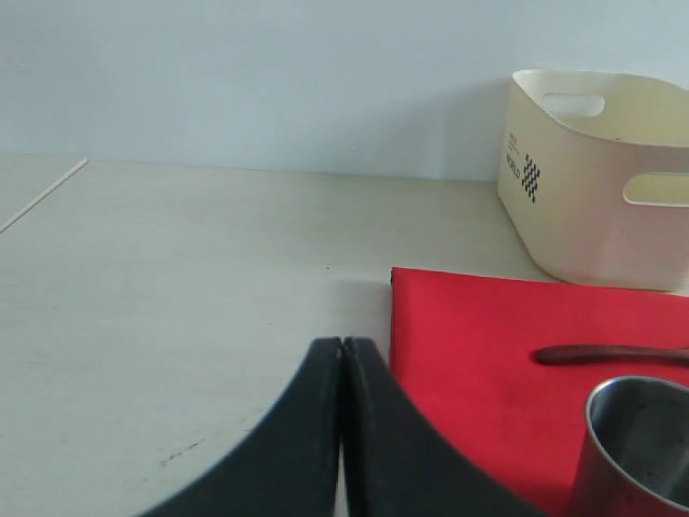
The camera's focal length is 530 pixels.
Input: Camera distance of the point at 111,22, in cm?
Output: Measured from the camera, the point at 111,22 is 63.5 cm away.
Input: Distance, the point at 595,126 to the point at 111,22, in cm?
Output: Taking depth into account, the point at 595,126 and the point at 111,22 are 60.4 cm apart.
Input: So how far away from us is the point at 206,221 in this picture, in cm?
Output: The distance from the camera to the point at 206,221 is 59.5 cm.
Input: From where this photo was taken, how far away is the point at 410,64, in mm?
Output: Relative to the camera, the point at 410,64 sits at a depth of 642 mm.
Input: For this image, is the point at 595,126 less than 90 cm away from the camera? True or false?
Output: True
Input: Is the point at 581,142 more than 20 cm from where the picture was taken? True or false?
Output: True
